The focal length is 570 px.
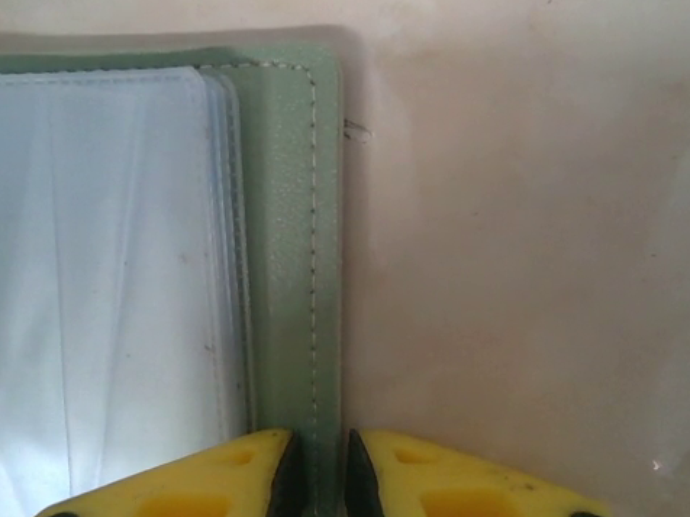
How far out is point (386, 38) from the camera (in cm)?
7.9

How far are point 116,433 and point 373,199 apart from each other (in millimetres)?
58

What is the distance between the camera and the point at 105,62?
88 mm

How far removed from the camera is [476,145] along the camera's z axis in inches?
3.11

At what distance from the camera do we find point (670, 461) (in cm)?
8.2

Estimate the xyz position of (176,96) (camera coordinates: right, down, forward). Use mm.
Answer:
(-24, -23, 80)

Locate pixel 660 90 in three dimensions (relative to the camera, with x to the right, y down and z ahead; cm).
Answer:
(4.0, -2.1, 7.3)

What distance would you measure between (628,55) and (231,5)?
2.17 inches

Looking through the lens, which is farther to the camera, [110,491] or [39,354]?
[39,354]

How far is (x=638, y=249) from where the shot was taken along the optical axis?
77mm

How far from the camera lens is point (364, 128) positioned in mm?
82

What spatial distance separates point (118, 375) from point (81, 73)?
0.048m

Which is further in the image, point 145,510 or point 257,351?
point 257,351

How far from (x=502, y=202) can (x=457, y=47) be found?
22 mm

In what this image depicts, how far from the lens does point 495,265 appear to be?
8.2cm

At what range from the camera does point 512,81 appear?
0.076m

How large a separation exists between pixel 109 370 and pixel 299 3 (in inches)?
2.56

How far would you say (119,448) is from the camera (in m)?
0.096

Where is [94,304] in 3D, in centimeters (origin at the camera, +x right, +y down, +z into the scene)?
(-4.1, 0.7, 9.1)

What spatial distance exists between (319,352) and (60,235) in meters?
0.046
